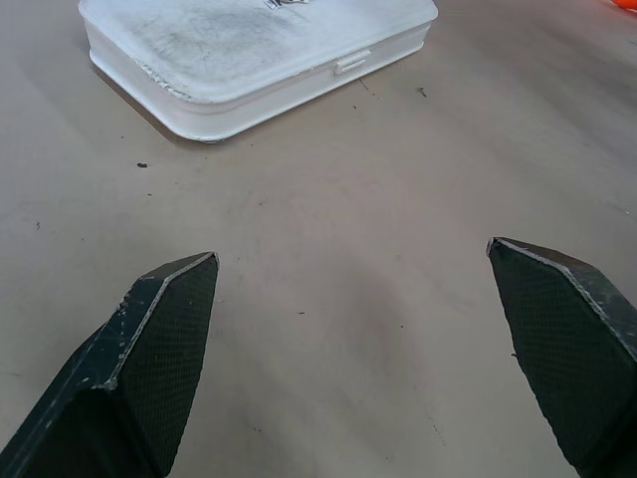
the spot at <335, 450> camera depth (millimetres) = 115
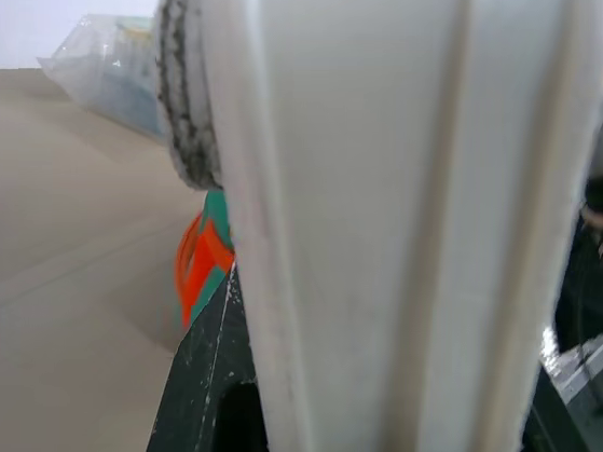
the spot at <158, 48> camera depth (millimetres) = 57
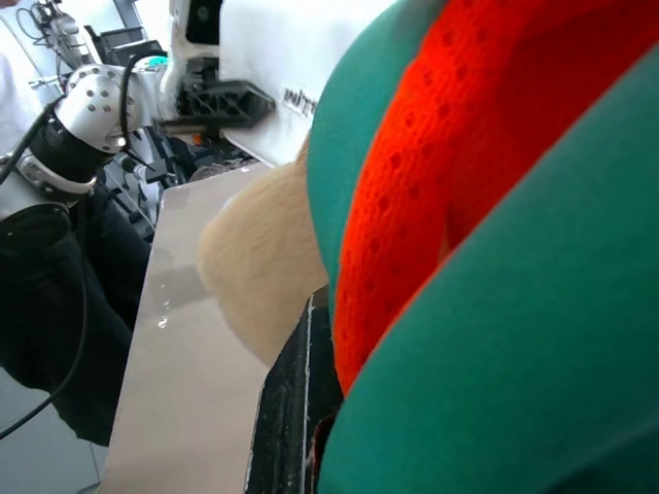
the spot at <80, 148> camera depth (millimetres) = 319
